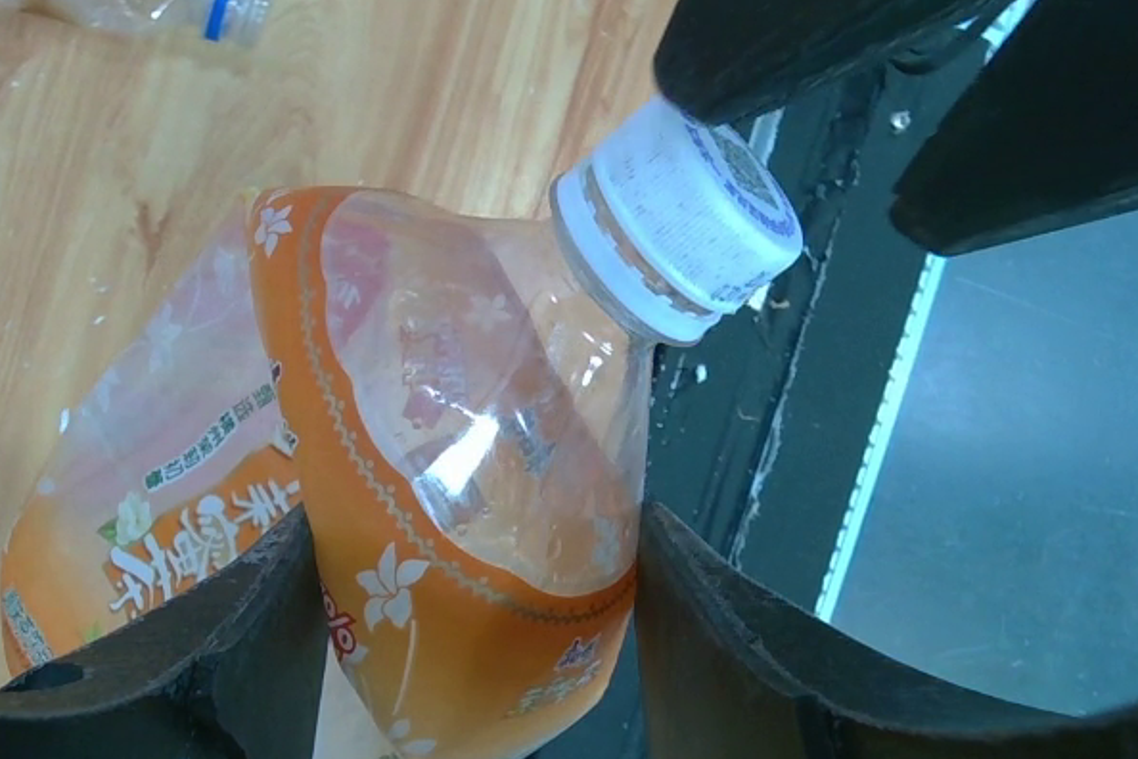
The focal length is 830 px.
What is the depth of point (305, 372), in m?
0.125
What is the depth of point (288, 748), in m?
0.106
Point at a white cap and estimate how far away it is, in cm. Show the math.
Position in the image: (698, 206)
Opposite edges: (609, 137), (746, 299)
Apparent span = √((746 - 609)² + (299 - 137)²) = 212 px
True span ≈ 2.8 cm
Distance = focal length · true span / apparent span = 830 · 2.8 / 212 = 11.0 cm
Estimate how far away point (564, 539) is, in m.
0.118
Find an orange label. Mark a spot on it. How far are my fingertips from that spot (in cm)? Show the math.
Where the fingertips would meet: pixel (488, 513), depth ≈ 14.9 cm
Orange label: pixel (477, 656), depth ≈ 11.6 cm
Ahead = object depth - fingertip depth = 11.6 - 14.9 = -3.3 cm
Right of the fingertips ≈ -0.1 cm
Down from the fingertips ≈ 1.6 cm
Straight-line distance = √(ahead² + right² + down²) = √((-3.3)² + (-0.1)² + 1.6²) = 3.7 cm
